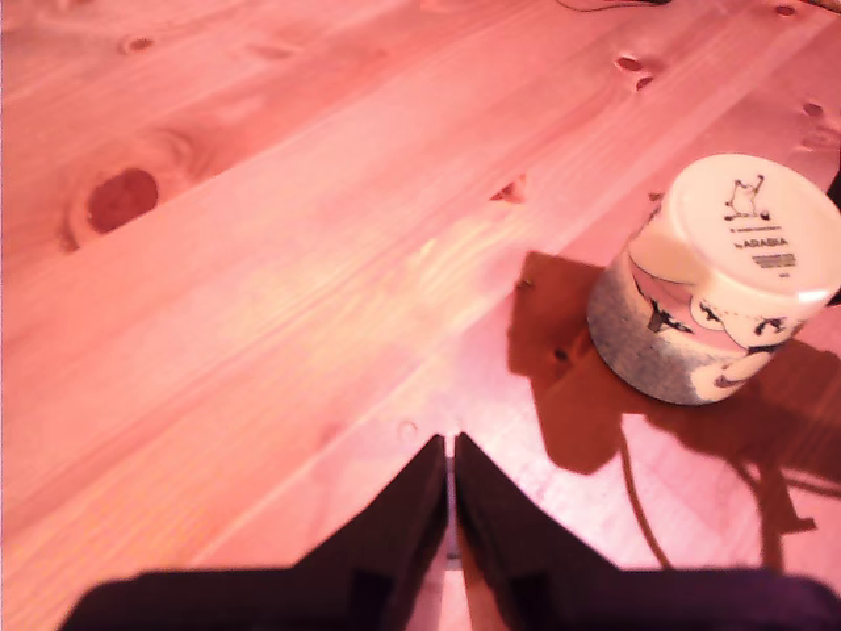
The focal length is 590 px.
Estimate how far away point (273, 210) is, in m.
0.296
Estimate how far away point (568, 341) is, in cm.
29.1
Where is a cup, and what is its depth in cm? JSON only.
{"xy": [731, 263], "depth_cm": 21.8}
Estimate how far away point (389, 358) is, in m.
0.270
